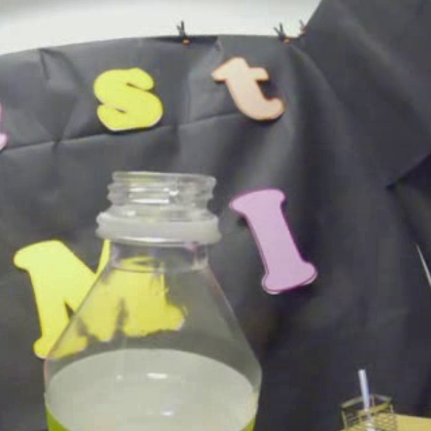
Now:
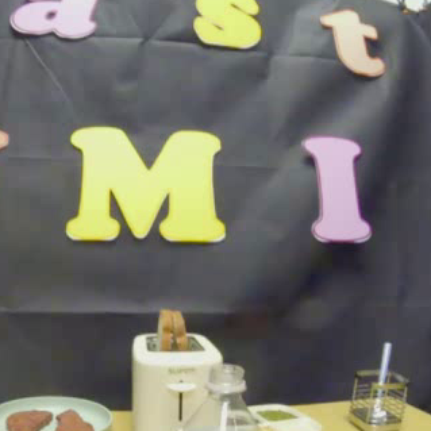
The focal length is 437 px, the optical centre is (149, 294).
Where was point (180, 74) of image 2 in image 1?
[99, 170]
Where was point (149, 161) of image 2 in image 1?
[93, 265]
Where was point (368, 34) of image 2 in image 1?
[259, 76]
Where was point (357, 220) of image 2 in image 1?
[300, 263]
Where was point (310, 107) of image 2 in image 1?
[226, 167]
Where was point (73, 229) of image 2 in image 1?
[41, 348]
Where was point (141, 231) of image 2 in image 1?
[106, 335]
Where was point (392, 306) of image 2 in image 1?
[358, 331]
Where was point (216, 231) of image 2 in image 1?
[175, 316]
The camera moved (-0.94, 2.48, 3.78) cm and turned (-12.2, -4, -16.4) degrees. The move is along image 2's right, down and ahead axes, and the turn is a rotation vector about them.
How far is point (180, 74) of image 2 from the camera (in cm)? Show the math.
In image 1: (99, 170)
Lens distortion: too large to triangulate
Depth ≈ 86.8 cm
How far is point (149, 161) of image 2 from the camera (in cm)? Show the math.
In image 1: (93, 265)
Lens distortion: too large to triangulate
Depth ≈ 85.9 cm
